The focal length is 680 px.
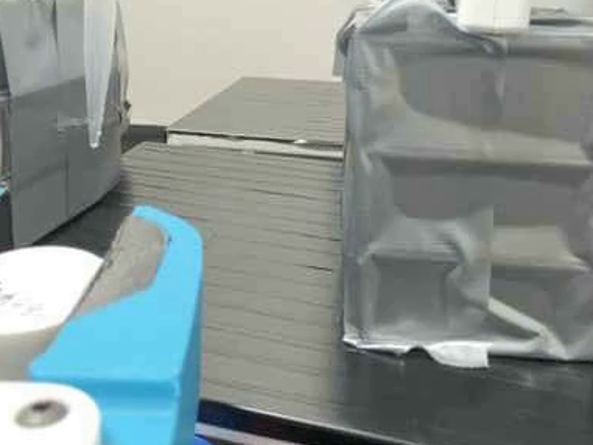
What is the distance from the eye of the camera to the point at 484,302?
23.3cm

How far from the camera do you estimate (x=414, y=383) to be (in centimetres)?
22.4

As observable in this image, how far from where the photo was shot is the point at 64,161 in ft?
1.02

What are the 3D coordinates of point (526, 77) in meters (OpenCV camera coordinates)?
(0.069, -0.044, 0.204)

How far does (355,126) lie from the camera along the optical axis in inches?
8.45

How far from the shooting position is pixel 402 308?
23.6 cm

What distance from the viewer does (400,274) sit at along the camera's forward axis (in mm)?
232

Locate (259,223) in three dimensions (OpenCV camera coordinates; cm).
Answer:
(-1.9, 0.0, 33.5)

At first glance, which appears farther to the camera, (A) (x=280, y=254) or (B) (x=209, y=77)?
(B) (x=209, y=77)

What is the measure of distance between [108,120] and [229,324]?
0.474 feet

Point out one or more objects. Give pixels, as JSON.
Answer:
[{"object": "white cap", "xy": [16, 302]}]

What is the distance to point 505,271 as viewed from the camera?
22.9 cm

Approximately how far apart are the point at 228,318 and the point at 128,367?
0.18 m

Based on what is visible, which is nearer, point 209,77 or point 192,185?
point 192,185

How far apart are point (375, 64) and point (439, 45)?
1.9cm

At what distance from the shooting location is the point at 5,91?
0.866 ft

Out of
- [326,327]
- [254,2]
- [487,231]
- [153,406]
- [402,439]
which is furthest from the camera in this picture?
[254,2]

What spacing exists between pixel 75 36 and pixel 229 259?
0.13 metres
